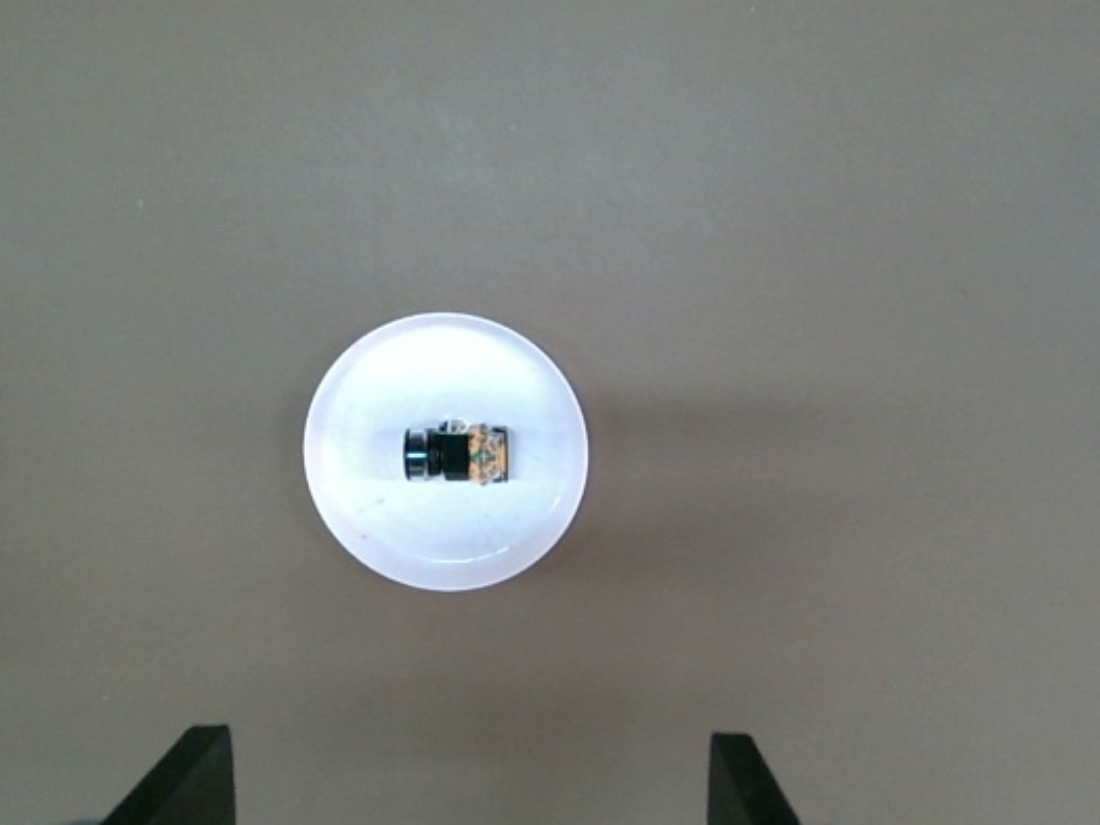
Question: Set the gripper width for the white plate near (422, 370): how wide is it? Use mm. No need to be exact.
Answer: 185mm

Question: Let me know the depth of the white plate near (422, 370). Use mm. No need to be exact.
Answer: 529mm

